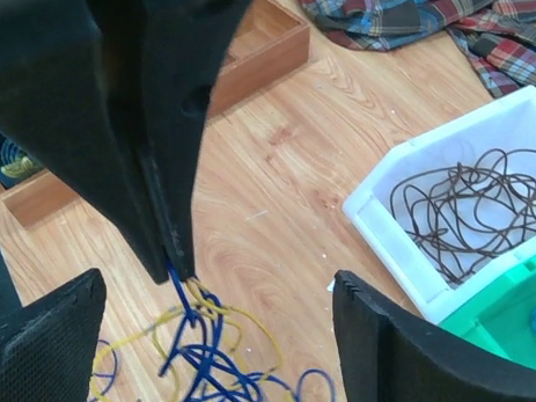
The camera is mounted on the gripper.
The gripper must shift which way to line up with the white bin seen at (521, 122), left or right?
right
how far in front of the tool tip is the white bin seen at (521, 122), along the approach
Answer in m. Leave out the unit.
0.245
